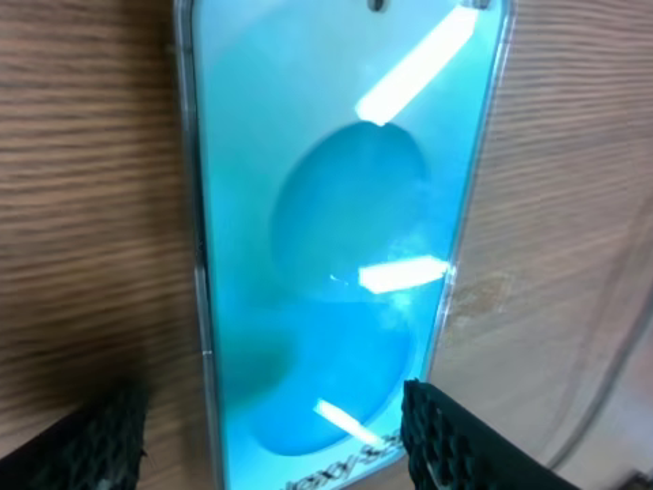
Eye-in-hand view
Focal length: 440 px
Your fingertips get to the phone located at [335, 87] if you move the hand 1 cm right, 6 cm up and 1 cm forward.
